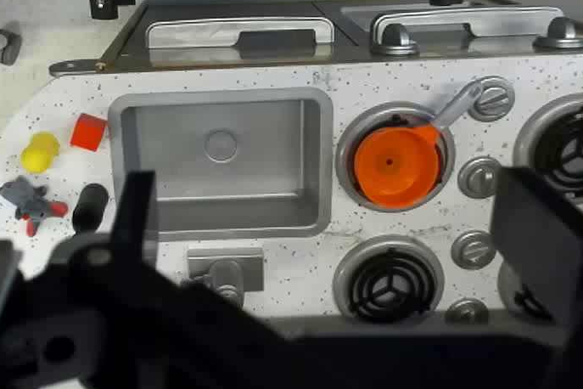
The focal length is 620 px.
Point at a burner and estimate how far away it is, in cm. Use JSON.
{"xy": [387, 283], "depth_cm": 74.9}
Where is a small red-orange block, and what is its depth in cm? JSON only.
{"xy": [89, 127], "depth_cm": 66.1}
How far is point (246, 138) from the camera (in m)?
0.785
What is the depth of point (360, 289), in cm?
75.1
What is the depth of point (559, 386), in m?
0.076
